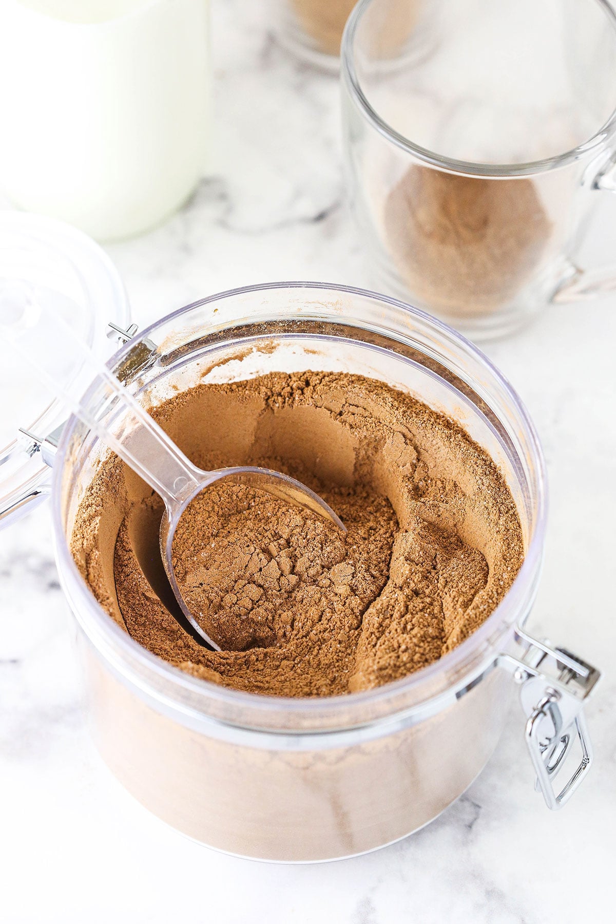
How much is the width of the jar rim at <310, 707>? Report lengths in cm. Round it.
Approximately 11 cm.

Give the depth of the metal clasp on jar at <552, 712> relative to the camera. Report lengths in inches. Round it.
Its depth is about 15 in.

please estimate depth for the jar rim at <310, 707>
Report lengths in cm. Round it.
The jar rim at <310, 707> sits about 36 cm away.

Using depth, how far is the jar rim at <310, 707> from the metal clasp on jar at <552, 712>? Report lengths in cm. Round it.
roughly 6 cm

